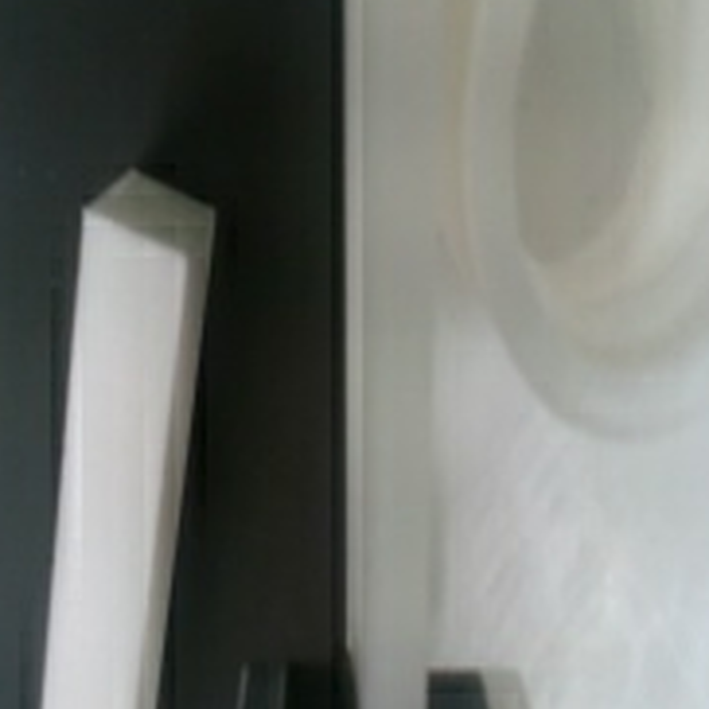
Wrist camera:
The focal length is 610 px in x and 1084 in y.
**Question:** The long white bar seen at [111, 492] is how far from the camera? Give it in cm. Number only.
**Answer:** 12.8

**Question:** How far away from the viewer does the point at [25, 235] sit? Give it in cm. Number only.
**Answer:** 14.8

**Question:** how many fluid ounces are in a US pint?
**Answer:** 16 fluid ounces

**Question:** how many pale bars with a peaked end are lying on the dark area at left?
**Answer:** one

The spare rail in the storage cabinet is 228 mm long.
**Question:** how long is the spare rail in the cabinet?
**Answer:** 228 mm

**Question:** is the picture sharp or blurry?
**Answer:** blurry, soft detail

**Question:** What is the distance between the long white bar seen at [111, 492] and the point at [17, 368], measured point to point? Give it in cm. Number only.
**Answer:** 4.5

**Question:** is the point at [617, 44] further away than 9 centimetres from cam
**Answer:** Yes

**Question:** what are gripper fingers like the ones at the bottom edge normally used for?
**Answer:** grasping and holding objects

